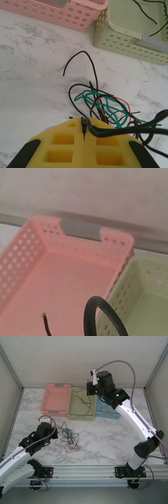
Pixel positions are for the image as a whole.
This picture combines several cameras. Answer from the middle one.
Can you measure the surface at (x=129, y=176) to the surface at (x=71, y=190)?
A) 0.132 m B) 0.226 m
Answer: A)
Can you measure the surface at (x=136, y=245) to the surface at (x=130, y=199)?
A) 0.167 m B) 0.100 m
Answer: B)
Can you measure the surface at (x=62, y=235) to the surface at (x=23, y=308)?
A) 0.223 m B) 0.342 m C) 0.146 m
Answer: C)
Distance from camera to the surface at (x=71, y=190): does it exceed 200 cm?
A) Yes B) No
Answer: B)
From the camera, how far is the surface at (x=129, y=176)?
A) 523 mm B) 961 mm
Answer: A)
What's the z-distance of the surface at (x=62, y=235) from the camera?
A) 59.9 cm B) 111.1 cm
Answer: A)
